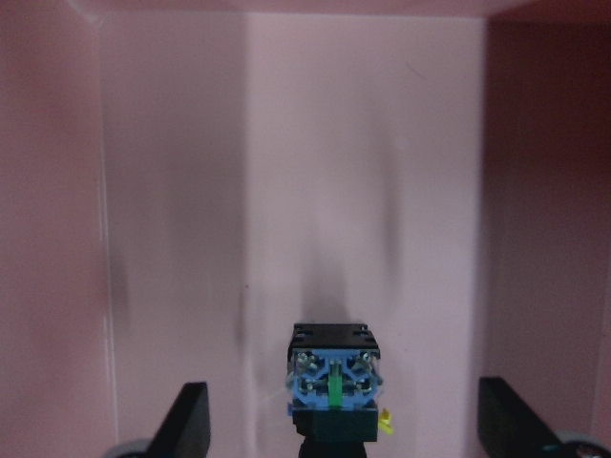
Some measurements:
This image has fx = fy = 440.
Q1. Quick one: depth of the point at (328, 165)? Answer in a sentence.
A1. Measured from the camera, the point at (328, 165) is 18.6cm away.

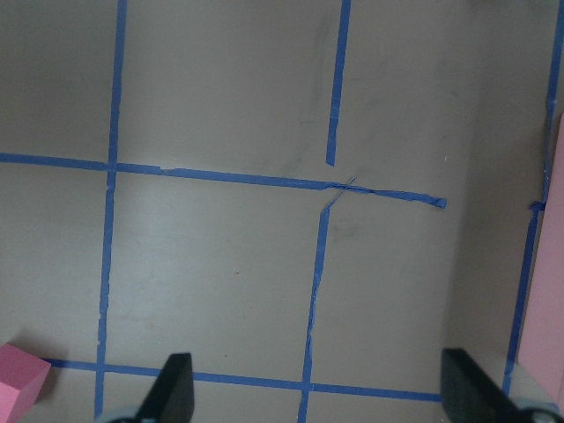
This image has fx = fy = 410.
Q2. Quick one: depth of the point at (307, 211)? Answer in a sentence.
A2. Measured from the camera, the point at (307, 211) is 46.3cm away.

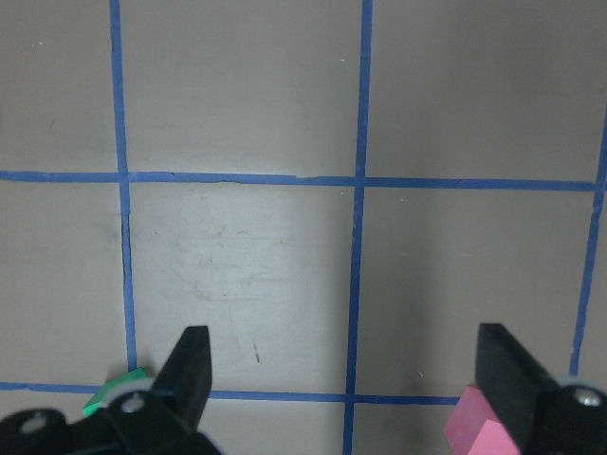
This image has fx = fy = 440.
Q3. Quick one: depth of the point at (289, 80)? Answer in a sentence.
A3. Measured from the camera, the point at (289, 80) is 42.9cm away.

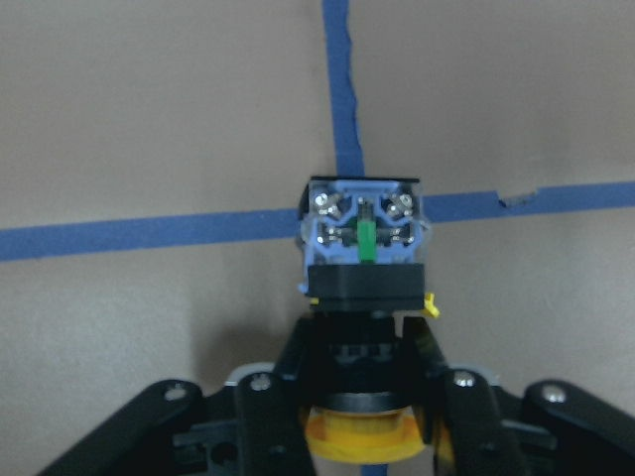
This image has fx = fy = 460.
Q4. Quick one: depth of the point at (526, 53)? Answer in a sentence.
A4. Measured from the camera, the point at (526, 53) is 17.4cm away.

